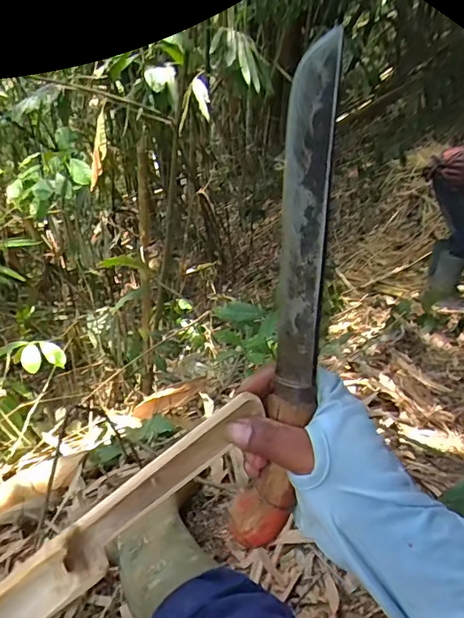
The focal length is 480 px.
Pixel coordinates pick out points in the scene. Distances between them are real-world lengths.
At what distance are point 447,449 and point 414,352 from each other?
80.4 cm

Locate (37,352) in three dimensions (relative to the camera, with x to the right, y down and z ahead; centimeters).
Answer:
(-66.9, 14.9, 164.6)

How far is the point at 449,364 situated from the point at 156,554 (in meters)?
1.31

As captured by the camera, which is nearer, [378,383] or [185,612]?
[185,612]

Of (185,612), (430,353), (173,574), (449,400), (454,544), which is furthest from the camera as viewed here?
(430,353)

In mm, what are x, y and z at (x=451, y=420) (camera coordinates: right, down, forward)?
(580, 295, 1261)

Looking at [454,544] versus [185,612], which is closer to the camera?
[454,544]

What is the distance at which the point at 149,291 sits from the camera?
2.87m

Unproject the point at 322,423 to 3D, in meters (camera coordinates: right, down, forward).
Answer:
(0.057, 0.072, 0.300)

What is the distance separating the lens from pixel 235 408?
31.2 cm

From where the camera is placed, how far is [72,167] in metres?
2.47

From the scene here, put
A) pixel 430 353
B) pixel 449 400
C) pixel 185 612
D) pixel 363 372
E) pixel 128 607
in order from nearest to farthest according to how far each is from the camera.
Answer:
pixel 185 612, pixel 128 607, pixel 449 400, pixel 363 372, pixel 430 353

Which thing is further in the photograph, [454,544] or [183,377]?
[183,377]

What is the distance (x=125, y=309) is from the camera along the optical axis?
9.526 ft

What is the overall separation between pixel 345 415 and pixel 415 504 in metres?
0.07

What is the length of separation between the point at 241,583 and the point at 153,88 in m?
2.31

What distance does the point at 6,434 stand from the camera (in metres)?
1.92

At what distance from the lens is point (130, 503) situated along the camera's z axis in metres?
0.32

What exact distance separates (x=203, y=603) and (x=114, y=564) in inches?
11.26

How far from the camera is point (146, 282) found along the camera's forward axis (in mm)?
2821

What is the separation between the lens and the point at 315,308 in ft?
1.01

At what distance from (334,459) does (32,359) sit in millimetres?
1541

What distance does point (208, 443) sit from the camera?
1.050ft
